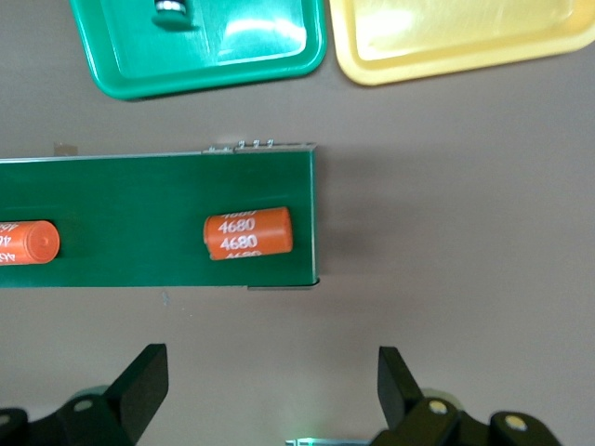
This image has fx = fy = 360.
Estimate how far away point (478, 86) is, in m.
0.389
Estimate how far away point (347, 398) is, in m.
0.549
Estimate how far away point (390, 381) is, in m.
0.129
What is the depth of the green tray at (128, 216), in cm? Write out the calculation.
Real size ≈ 28.6 cm
Opposite edges: (52, 222), (314, 215)
Size in the image = √((314 - 52)² + (222 - 215)²) = 262 px
Distance = focal length × real size / size in the image = 360 × 28.6 / 262 = 39.3 cm
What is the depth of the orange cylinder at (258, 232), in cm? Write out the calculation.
Real size ≈ 8.9 cm
Opposite edges: (204, 239), (291, 229)
Size in the image = √((291 - 204)² + (239 - 229)²) = 88 px
Distance = focal length × real size / size in the image = 360 × 8.9 / 88 = 36.4 cm
